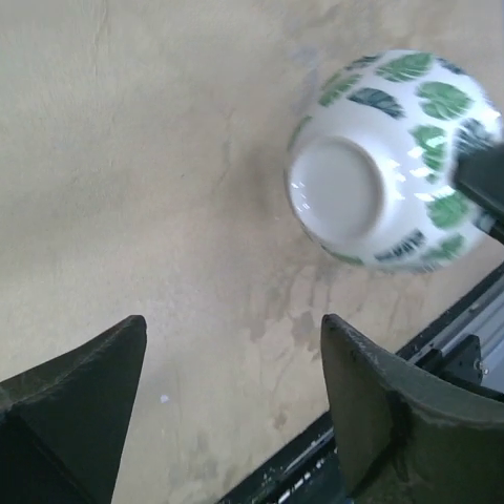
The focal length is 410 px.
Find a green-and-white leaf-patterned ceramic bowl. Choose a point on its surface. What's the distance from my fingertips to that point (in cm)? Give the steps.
Where the fingertips would meet: pixel (232, 324), depth ≈ 14.8 cm
Green-and-white leaf-patterned ceramic bowl: pixel (391, 123), depth ≈ 17.9 cm
Forward = object depth − fingertip depth = 17.9 − 14.8 = 3.1 cm
Right of the fingertips ≈ 6.8 cm
Down from the fingertips ≈ -8.3 cm
Straight-line distance = √(forward² + right² + down²) = √(3.1² + 6.8² + (-8.3)²) = 11.2 cm
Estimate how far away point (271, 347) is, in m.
0.309
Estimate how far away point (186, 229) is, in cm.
25.7
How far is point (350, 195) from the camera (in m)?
0.194
